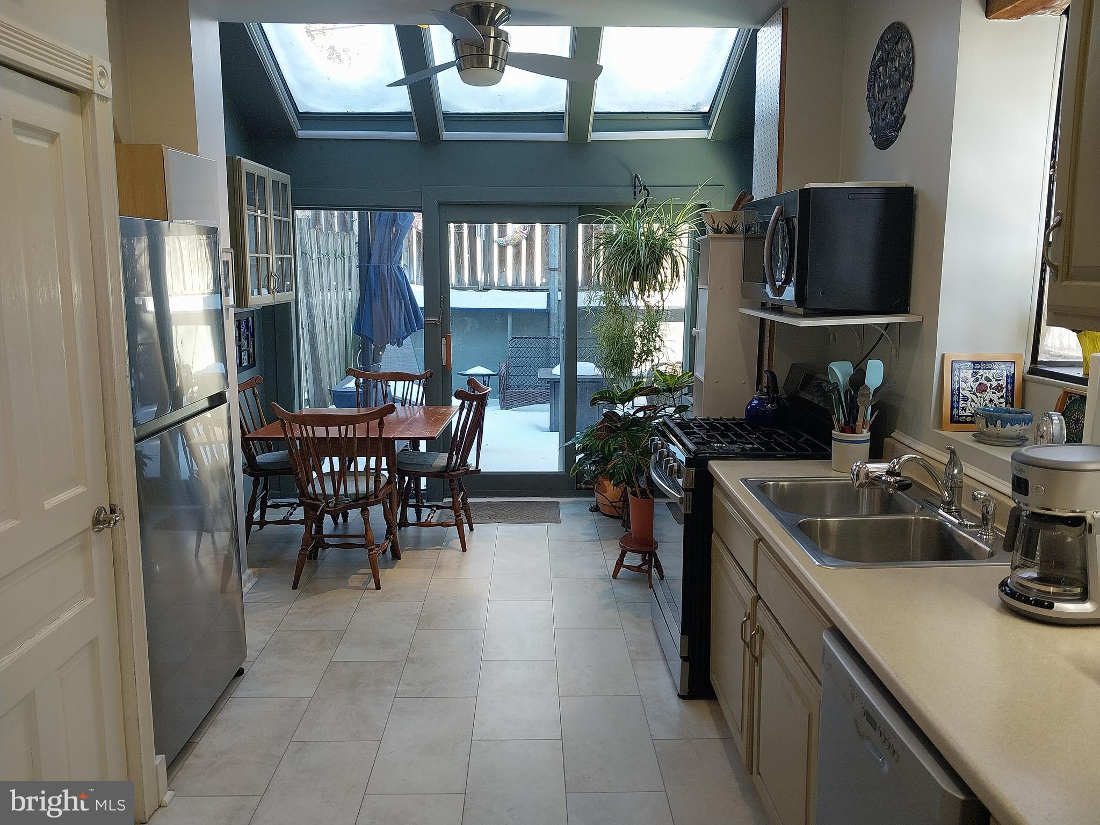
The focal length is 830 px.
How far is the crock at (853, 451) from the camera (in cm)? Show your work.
Edges: (847, 433), (847, 472)
Actual size ≈ 14.0 cm
Size in pixels = 472 − 433 = 39 px
Distance = focal length × actual size / size in pixels = 830 × 14.0 / 39 = 297.9 cm
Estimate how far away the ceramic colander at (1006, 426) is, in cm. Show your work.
Edges: (974, 418), (1032, 422)
Actual size ≈ 17.2 cm
Size in pixels = √((1032 − 974)² + (422 − 418)²) = 58 px
Distance = focal length × actual size / size in pixels = 830 × 17.2 / 58 = 246.1 cm
